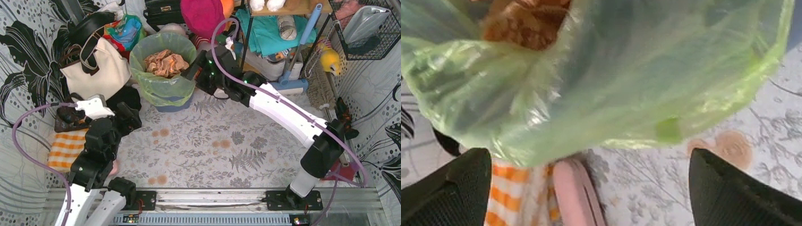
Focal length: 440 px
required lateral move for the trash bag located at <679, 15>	Right.
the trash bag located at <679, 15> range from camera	6 inches.
